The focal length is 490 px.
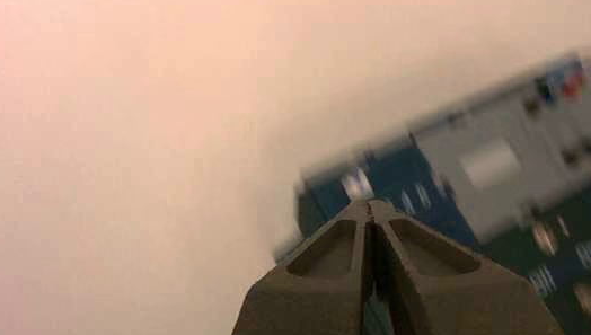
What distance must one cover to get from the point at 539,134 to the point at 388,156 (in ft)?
0.453

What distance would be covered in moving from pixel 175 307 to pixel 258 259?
0.263 feet

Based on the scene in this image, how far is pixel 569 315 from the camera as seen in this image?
34.8 cm

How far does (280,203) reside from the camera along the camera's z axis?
476 millimetres

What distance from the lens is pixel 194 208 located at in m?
0.474

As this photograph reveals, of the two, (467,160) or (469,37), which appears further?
(469,37)

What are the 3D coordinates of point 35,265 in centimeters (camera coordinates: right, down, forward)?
(-22.6, 8.5, 45.3)

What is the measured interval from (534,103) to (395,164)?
0.147 meters

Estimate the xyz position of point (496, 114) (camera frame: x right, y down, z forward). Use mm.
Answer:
(179, -47, 418)

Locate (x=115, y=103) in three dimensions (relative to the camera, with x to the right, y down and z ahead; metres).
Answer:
(-0.186, -0.068, 0.523)

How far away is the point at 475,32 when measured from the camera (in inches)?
22.27

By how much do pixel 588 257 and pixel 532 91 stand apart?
0.500 ft

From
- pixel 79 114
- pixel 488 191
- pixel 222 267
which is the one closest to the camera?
pixel 488 191

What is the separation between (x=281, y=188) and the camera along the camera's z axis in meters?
0.482

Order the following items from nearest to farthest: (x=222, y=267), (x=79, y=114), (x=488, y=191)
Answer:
(x=488, y=191), (x=222, y=267), (x=79, y=114)

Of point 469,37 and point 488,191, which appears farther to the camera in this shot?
point 469,37

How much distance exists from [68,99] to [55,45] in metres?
0.076

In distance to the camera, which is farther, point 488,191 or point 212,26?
point 212,26

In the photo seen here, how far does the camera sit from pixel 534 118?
1.367 ft

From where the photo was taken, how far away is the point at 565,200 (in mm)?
385

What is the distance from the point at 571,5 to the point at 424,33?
0.679 feet

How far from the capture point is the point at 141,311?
1.430ft

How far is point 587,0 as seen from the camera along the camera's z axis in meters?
0.590
